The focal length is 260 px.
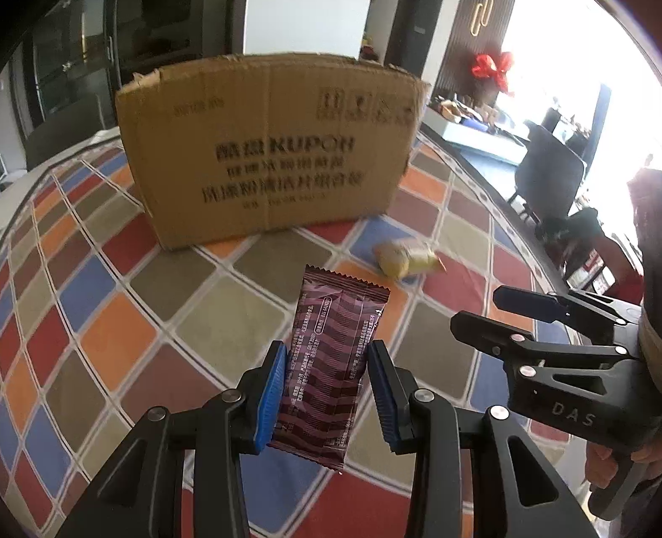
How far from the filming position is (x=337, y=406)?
0.10m

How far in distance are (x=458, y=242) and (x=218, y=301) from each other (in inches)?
10.22

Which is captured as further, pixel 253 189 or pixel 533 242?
pixel 533 242

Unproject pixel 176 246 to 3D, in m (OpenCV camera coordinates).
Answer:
(-0.139, -0.022, 0.204)

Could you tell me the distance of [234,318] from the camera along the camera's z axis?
18.5 centimetres

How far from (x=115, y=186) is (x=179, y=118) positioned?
264 millimetres

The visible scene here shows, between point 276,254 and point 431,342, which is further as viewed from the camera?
point 276,254

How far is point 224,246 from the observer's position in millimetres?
224

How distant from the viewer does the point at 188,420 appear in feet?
0.21

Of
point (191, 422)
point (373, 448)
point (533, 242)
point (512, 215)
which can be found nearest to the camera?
point (191, 422)

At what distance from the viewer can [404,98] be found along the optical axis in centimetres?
16.2

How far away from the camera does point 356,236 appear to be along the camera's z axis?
0.26 metres

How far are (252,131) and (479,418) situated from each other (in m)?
0.20

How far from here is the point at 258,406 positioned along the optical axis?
7.1 cm

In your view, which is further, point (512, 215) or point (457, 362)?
point (512, 215)

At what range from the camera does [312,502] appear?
0.11m

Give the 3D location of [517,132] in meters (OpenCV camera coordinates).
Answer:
(2.394, -1.792, 2.330)

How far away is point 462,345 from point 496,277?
0.11 m

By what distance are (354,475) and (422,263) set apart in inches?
6.86

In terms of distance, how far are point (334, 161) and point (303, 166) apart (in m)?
0.03

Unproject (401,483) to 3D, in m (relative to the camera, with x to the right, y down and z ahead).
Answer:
(0.048, 0.143, 0.125)

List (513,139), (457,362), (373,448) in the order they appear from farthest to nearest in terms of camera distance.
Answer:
(513,139)
(457,362)
(373,448)

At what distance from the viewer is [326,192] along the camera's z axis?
0.720 feet
